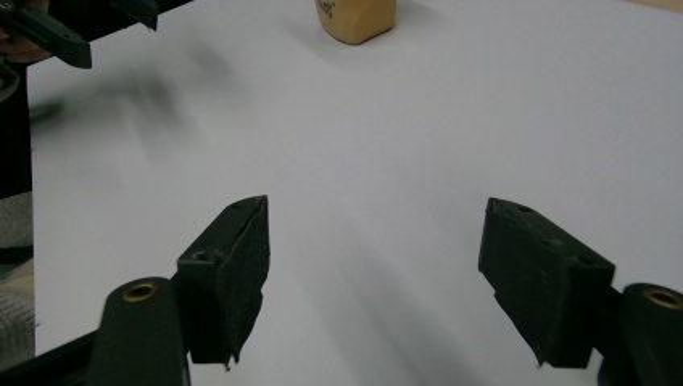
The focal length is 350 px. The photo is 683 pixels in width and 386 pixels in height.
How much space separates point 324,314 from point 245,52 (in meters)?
0.299

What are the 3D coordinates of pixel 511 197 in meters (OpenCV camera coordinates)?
(0.096, 0.002, 0.195)

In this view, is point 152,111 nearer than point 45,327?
No

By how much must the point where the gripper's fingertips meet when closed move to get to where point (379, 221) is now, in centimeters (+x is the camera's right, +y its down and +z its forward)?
(1.4, 0.7, 9.1)

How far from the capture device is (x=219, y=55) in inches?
14.71

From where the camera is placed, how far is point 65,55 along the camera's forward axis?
0.231m

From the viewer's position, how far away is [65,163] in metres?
0.303

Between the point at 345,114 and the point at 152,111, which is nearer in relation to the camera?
the point at 345,114

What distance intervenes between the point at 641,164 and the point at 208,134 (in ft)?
0.964

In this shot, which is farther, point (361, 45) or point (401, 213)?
point (361, 45)

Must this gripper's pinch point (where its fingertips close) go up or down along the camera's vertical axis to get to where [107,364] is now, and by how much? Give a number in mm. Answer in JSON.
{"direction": "down", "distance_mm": 17}

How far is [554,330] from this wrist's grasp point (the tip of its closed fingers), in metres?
0.058

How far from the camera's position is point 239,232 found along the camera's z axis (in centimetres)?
8.0

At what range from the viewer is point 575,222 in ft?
0.585

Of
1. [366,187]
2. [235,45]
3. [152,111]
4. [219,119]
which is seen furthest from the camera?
[235,45]

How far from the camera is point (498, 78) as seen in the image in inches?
10.31

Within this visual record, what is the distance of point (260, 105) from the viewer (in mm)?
300

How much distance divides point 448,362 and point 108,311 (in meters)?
0.136

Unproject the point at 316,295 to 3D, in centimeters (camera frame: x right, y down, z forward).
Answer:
(-1.2, 5.3, 18.2)

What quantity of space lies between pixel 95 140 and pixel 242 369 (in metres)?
0.266

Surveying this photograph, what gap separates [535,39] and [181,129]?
1.002ft

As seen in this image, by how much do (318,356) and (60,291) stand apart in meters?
0.173

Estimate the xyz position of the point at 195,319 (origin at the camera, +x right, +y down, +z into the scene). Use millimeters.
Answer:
(-29, 25, 70)

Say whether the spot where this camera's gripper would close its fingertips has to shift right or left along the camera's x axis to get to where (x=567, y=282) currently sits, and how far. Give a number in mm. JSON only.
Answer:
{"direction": "right", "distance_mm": 35}

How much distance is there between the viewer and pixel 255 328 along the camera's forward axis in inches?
6.99

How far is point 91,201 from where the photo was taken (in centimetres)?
26.4

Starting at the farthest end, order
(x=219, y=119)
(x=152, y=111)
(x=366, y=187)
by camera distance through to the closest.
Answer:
(x=152, y=111), (x=219, y=119), (x=366, y=187)
